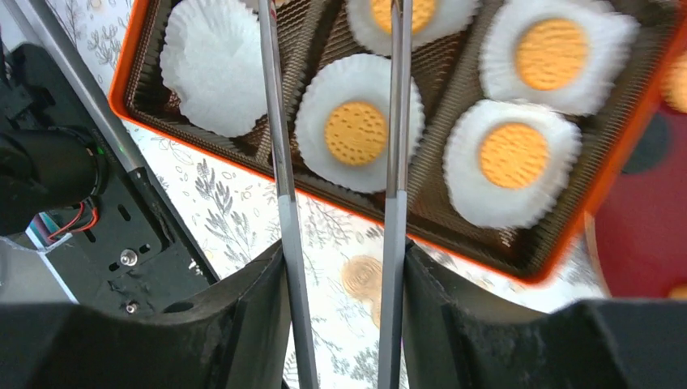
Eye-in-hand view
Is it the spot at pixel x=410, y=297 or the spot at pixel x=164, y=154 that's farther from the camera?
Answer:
The spot at pixel x=164, y=154
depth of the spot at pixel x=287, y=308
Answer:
Roughly 123 mm
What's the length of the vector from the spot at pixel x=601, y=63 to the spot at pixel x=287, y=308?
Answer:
Roughly 269 mm
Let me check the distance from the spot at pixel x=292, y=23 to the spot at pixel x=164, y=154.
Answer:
Roughly 153 mm
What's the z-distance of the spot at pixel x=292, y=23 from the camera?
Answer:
Roughly 243 mm
